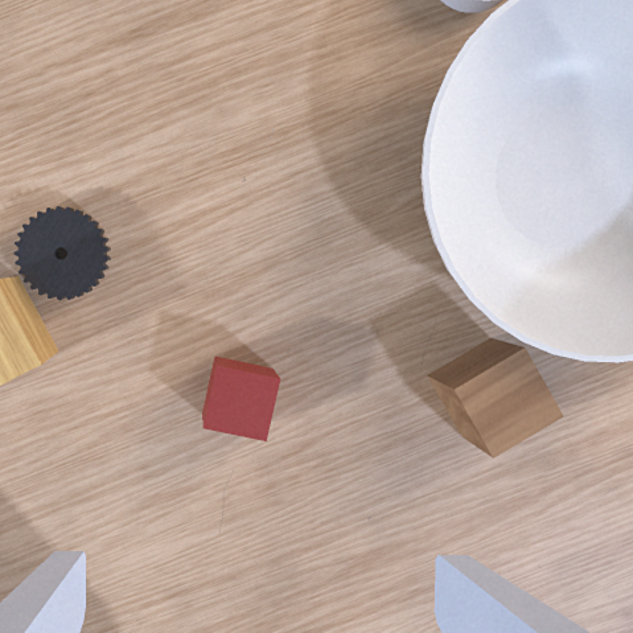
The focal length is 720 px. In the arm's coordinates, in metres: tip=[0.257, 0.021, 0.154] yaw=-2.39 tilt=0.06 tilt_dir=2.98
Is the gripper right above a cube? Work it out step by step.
Cube: pixel (241, 398)
Where the gripper would land: (217, 383)
Error right in the picture: about 0.012 m
Error up in the picture: about -0.008 m
Picture right, in the arm's axes = (cos(yaw), sin(yaw)) = (cos(-2.39), sin(-2.39)) = (-0.731, -0.683)
Picture up, in the arm's axes = (-sin(yaw), cos(yaw)) = (0.683, -0.731)
Move = error right * picture right + error up * picture up = 0.012 * (-0.731, -0.683) + (-0.008) * (0.683, -0.731) = (-0.014, -0.002) m
New position = tip + move = (0.257, 0.021) + (-0.014, -0.002) = (0.243, 0.019) m
Distance to move = sqrt((-0.014)^2 + (-0.002)^2) = 0.014 m
Lined up (within 0.02 m)? 0.014 < 0.02, so yes
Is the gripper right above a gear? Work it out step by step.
Gear: pixel (48, 246)
Where the gripper would land: (217, 383)
Error right in the picture: about -0.088 m
Error up in the picture: about 0.067 m
Picture right, in the arm's axes = (cos(yaw), sin(yaw)) = (cos(-2.39), sin(-2.39)) = (-0.731, -0.683)
Picture up, in the arm's axes = (-sin(yaw), cos(yaw)) = (0.683, -0.731)
Move = error right * picture right + error up * picture up = -0.088 * (-0.731, -0.683) + 0.067 * (0.683, -0.731) = (0.110, 0.011) m
New position = tip + move = (0.257, 0.021) + (0.110, 0.011) = (0.367, 0.032) m
Distance to move = sqrt(0.110^2 + 0.011^2) = 0.111 m
Lined up (within 0.02 m)? 0.111 >= 0.02, so no
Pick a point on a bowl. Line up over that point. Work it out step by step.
Bowl: pixel (542, 173)
Where the gripper would land: (217, 383)
Error right in the picture: about 0.174 m
Error up in the picture: about 0.110 m
Picture right, in the arm's axes = (cos(yaw), sin(yaw)) = (cos(-2.39), sin(-2.39)) = (-0.731, -0.683)
Picture up, in the arm's axes = (-sin(yaw), cos(yaw)) = (0.683, -0.731)
Move = error right * picture right + error up * picture up = 0.174 * (-0.731, -0.683) + 0.110 * (0.683, -0.731) = (-0.052, -0.199) m
New position = tip + move = (0.257, 0.021) + (-0.052, -0.199) = (0.205, -0.178) m
Distance to move = sqrt((-0.052)^2 + (-0.199)^2) = 0.206 m
Lined up before moving (within 0.02 m)? 0.206 >= 0.02, so no
